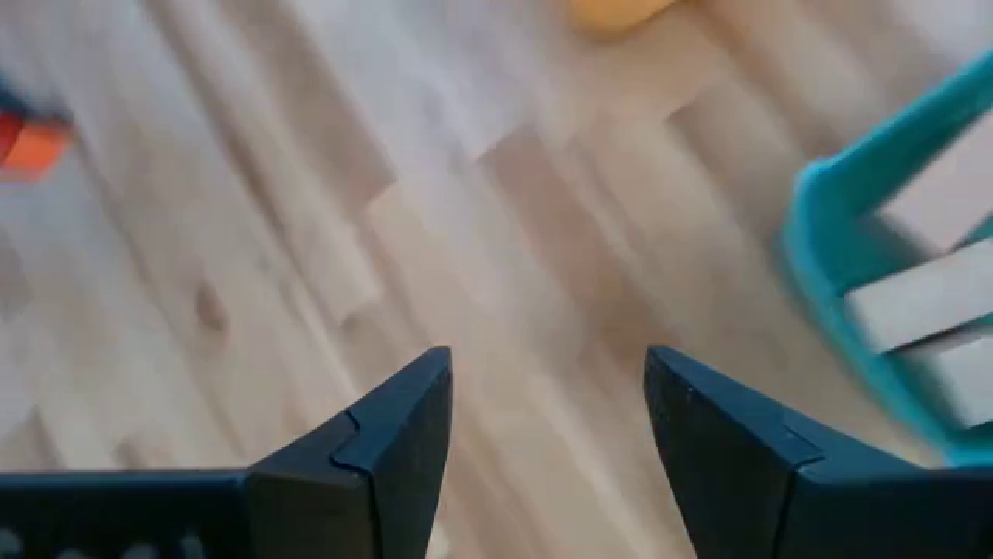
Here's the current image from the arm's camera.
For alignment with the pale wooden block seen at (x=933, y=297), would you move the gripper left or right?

right

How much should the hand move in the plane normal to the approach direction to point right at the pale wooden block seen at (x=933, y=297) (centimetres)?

right: 17.0; down: 2.4

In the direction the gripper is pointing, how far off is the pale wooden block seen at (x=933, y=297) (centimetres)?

9.8

